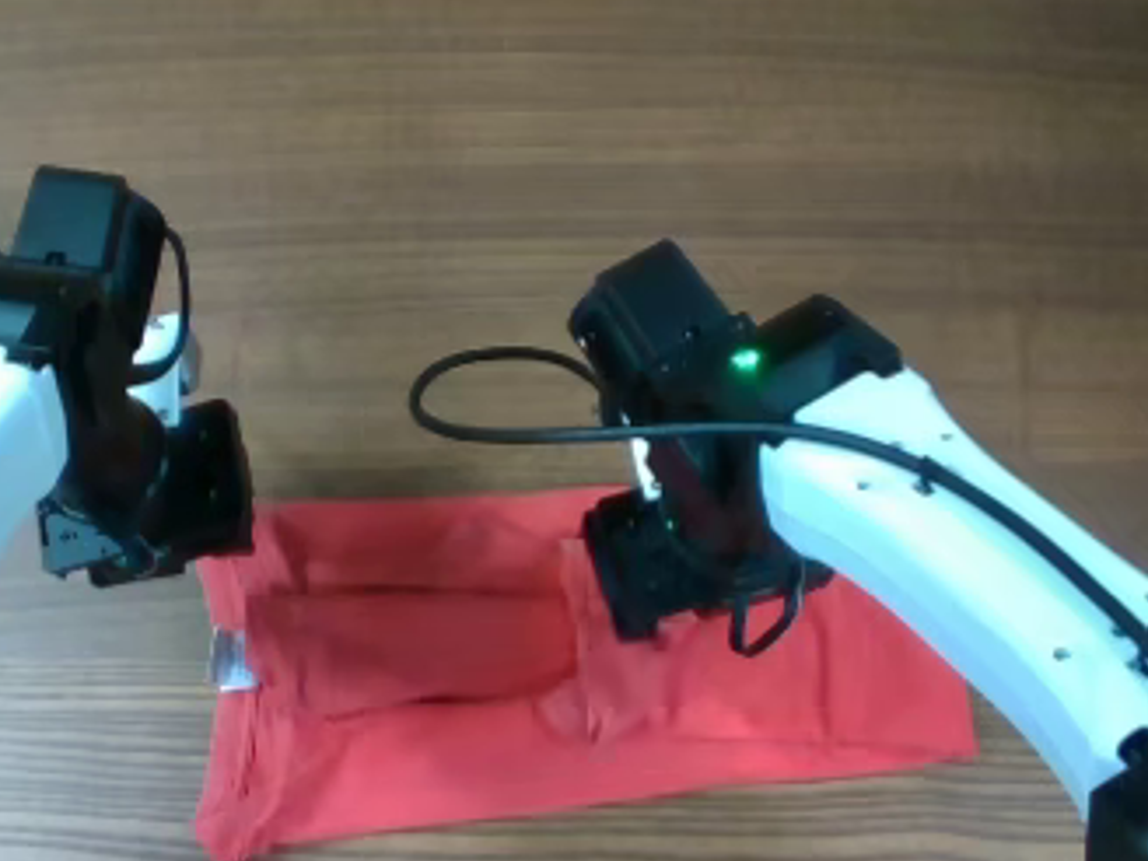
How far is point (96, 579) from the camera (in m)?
0.771
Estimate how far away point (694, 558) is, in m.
0.723
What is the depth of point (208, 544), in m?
0.755
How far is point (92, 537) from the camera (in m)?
0.748
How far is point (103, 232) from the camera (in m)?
0.654
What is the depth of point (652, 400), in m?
0.677
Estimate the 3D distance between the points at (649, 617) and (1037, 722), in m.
0.271
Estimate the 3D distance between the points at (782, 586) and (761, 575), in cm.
1.3
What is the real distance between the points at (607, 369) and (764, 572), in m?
0.134
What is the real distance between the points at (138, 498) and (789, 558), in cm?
30.3
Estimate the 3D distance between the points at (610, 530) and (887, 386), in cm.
21.7
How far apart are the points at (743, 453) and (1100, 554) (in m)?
0.135
